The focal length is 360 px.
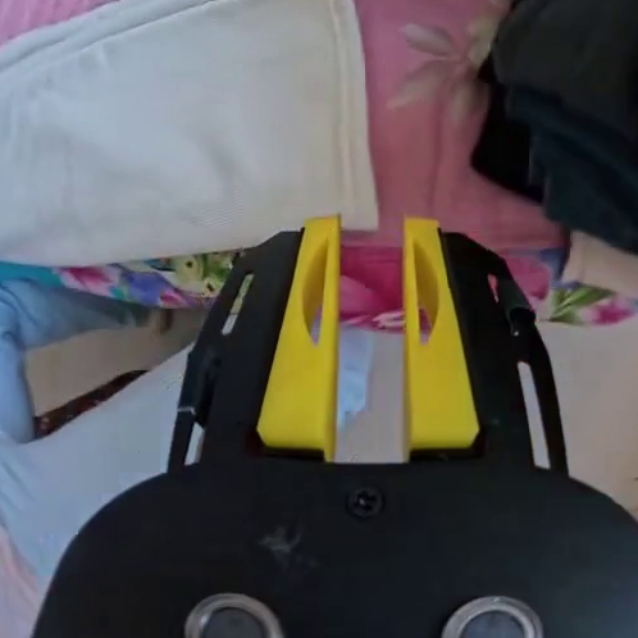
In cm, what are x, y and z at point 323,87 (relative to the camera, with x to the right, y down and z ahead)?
(-0.1, -16.3, 22.0)

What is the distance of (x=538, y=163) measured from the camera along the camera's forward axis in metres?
0.168

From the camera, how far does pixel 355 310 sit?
0.288m

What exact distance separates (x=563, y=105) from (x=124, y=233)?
1.124 feet

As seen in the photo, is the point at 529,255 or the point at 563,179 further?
the point at 529,255

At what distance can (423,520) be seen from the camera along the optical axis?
0.050 metres

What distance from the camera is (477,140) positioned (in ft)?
0.747

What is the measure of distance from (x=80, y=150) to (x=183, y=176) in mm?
135

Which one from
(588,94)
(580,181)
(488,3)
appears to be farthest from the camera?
(488,3)

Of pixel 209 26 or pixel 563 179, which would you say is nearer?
pixel 563 179

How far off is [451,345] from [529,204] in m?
0.218

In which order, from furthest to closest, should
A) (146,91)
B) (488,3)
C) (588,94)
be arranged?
(146,91), (488,3), (588,94)

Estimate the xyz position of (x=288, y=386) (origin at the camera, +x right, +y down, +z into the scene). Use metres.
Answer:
(-0.006, 0.014, 0.076)

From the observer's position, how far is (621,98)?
90mm

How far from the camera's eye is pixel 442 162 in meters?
0.238

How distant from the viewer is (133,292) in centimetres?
38.0

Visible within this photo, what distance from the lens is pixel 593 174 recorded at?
12.7 centimetres

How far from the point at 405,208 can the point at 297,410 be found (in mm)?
218

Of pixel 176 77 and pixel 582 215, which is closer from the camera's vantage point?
pixel 582 215

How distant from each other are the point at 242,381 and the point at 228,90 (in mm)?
249

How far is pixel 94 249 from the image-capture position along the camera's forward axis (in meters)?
0.314

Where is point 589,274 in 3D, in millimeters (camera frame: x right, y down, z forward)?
(195, -21, 213)

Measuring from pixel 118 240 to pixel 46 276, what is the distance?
21.7cm
